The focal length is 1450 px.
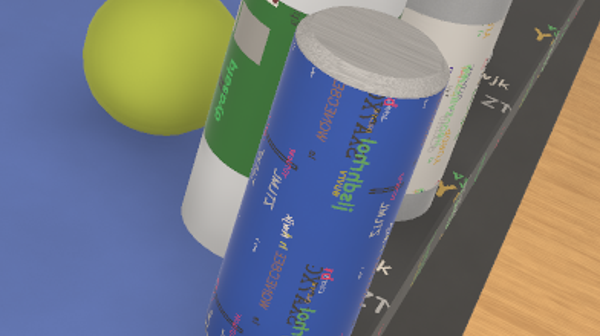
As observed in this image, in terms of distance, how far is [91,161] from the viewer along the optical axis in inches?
24.06

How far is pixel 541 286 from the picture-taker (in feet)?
6.399

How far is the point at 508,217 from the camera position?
46.94 inches

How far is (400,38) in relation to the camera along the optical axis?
48.1 centimetres

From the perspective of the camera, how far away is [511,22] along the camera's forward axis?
84.6cm

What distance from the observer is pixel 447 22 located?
580mm

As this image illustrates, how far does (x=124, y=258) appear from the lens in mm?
563

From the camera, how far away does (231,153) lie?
55.9cm
